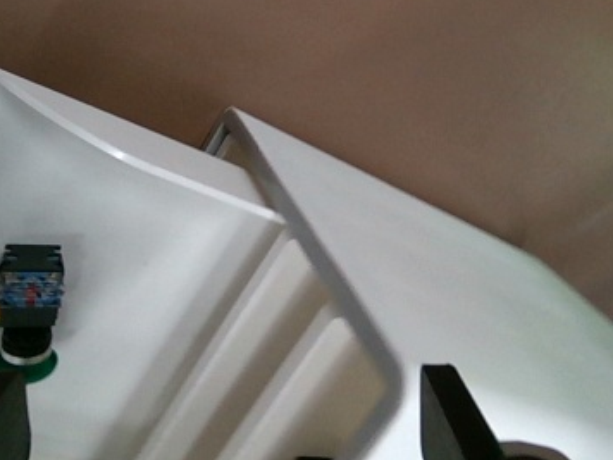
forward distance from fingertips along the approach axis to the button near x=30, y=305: 8.7 inches
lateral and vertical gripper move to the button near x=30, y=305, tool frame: left by 5.0 inches; down by 2.6 inches
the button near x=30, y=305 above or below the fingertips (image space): above
